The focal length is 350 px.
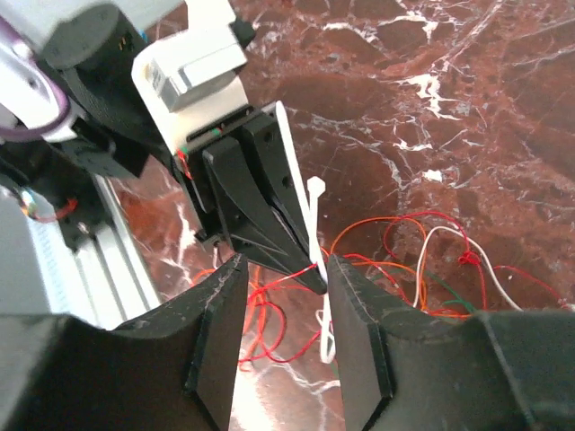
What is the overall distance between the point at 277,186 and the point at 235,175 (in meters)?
0.029

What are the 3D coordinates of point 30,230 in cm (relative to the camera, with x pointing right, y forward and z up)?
(-37.0, 49.7, -1.7)

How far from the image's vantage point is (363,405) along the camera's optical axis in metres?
0.077

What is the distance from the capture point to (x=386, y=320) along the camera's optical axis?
0.253 feet

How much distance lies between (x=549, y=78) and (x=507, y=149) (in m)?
0.105

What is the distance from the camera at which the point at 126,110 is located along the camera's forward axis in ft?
0.761

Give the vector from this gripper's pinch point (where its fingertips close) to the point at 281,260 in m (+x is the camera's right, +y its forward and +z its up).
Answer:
(0.000, 0.100, -0.012)

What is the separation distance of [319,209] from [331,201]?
17 mm

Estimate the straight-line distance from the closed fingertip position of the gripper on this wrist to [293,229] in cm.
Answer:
8.8

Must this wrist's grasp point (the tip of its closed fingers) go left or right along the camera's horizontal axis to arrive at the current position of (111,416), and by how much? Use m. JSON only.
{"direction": "left", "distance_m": 0.016}

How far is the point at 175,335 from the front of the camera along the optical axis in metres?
0.061

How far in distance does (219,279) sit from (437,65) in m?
0.439

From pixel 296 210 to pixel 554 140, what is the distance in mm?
303

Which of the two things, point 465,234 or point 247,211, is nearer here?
point 247,211

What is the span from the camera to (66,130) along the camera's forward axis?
0.890 ft

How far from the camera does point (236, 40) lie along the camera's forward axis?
0.577ft

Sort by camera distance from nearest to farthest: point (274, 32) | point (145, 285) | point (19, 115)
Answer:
point (19, 115)
point (145, 285)
point (274, 32)

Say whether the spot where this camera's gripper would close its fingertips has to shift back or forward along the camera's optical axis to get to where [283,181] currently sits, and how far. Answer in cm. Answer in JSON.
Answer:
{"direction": "forward", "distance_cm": 8.4}

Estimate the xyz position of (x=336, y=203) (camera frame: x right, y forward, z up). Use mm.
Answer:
(52, 393, 17)

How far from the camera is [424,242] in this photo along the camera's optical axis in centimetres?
34.6

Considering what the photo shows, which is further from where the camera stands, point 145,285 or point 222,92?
point 145,285

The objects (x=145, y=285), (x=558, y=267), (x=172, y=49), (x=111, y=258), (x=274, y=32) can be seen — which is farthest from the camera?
(x=274, y=32)

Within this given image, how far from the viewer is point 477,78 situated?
412mm

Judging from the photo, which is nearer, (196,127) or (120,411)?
(120,411)

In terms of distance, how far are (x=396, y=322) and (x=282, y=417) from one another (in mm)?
291

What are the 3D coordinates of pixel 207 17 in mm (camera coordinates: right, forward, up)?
(-40, 170, 97)

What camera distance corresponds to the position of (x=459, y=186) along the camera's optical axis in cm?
36.3
